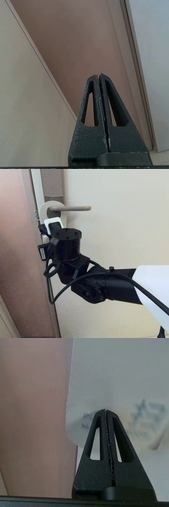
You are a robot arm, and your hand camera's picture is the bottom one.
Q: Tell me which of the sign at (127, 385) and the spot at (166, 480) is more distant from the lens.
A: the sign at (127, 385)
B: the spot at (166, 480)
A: B
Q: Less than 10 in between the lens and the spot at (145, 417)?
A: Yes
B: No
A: A
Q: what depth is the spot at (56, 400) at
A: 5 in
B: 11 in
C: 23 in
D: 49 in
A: B
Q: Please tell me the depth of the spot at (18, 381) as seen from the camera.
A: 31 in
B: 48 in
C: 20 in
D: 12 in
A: D
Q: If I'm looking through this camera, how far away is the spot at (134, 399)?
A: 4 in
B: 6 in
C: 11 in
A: B
